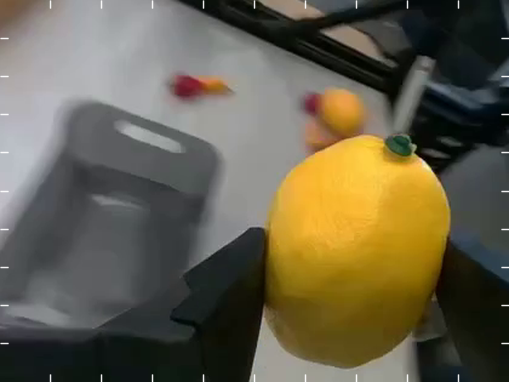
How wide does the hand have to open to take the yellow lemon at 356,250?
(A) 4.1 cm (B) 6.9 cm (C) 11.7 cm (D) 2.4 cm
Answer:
(A) 4.1 cm
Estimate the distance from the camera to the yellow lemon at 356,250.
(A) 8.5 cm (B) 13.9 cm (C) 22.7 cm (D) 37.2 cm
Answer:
(A) 8.5 cm
